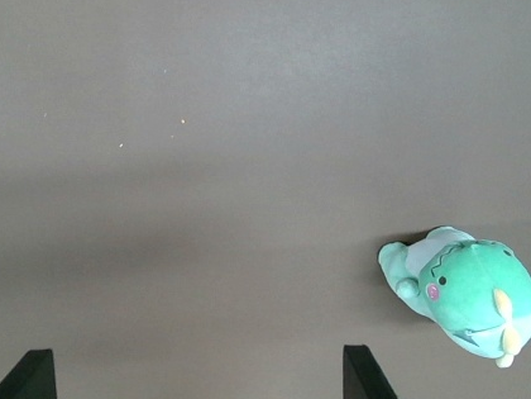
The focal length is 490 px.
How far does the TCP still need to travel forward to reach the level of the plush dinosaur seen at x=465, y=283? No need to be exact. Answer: 27cm
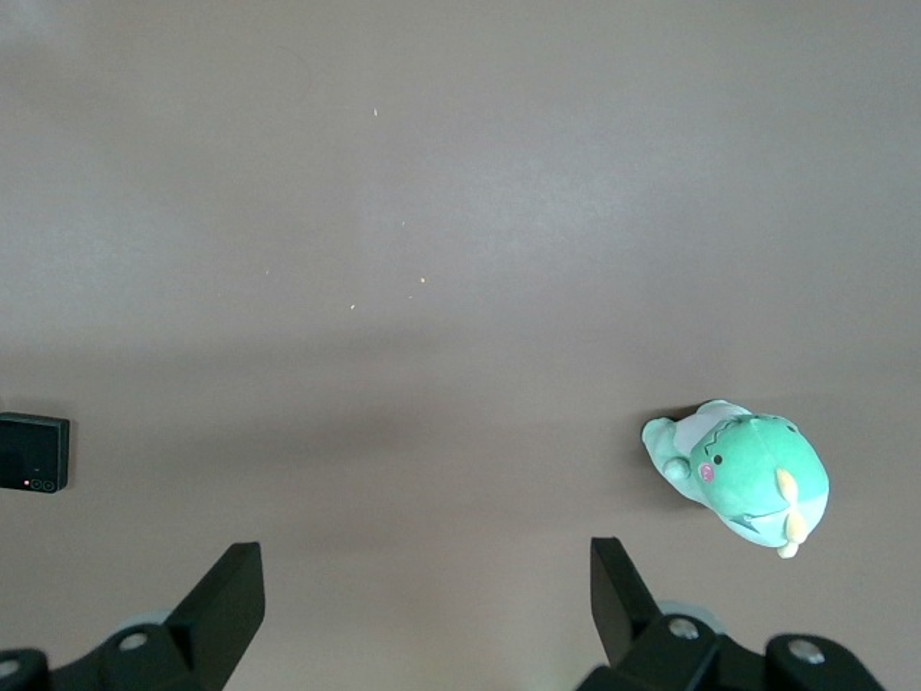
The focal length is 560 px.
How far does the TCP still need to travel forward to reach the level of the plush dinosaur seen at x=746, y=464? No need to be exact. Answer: 28cm
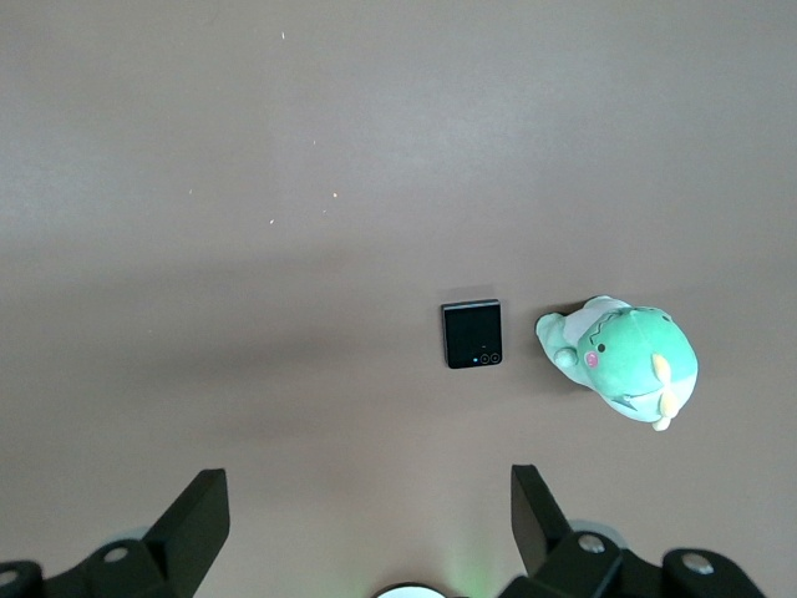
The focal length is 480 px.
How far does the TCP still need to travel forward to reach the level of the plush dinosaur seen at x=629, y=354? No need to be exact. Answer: 27cm
